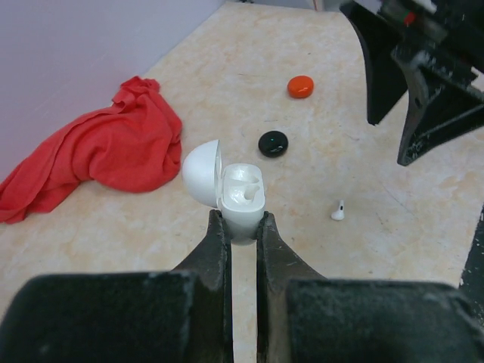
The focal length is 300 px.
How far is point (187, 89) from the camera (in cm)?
63.5
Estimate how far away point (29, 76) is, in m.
0.52
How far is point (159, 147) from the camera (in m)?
0.48
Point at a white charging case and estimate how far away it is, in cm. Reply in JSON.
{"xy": [232, 189], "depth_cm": 13.3}
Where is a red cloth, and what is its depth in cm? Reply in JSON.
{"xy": [123, 145], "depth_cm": 47.3}
